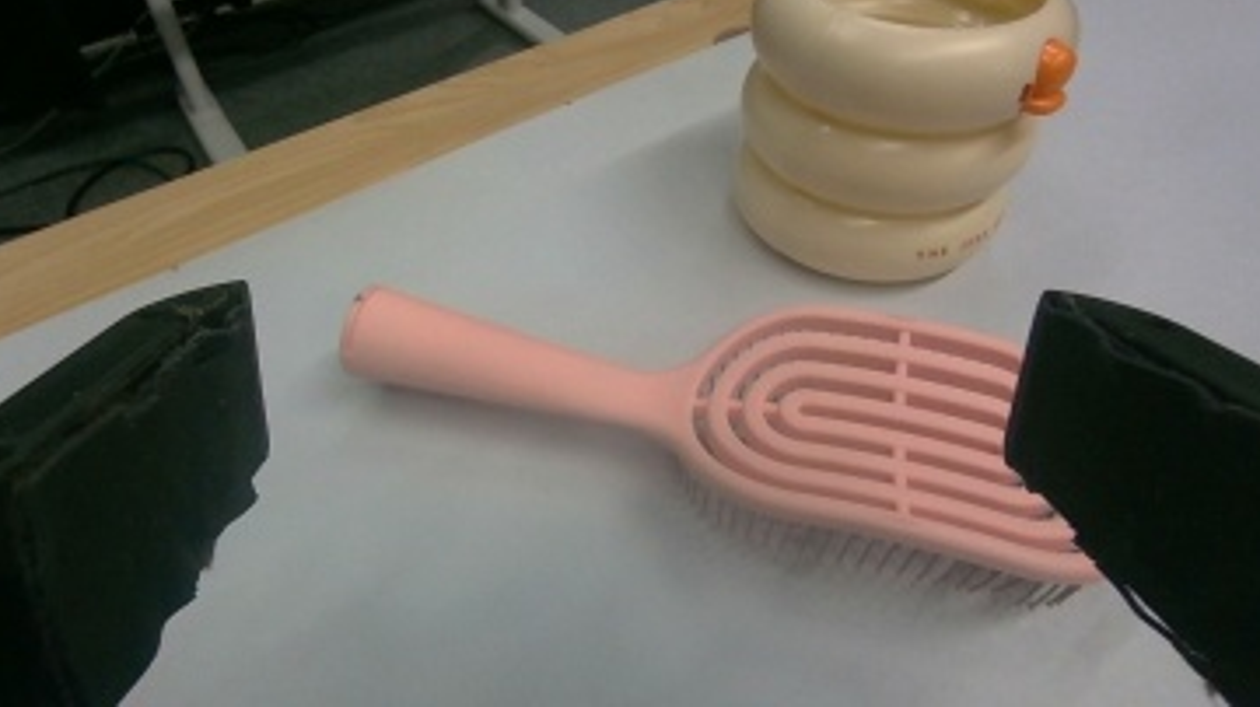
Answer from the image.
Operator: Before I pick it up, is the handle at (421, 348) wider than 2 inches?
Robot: No.
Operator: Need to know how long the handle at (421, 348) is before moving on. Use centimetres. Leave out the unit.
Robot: 10.5
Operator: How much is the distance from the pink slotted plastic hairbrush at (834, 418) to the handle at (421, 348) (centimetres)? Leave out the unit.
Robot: 12.2
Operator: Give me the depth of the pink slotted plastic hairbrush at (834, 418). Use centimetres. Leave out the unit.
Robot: 20.8
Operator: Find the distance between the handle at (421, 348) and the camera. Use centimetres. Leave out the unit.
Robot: 23.4
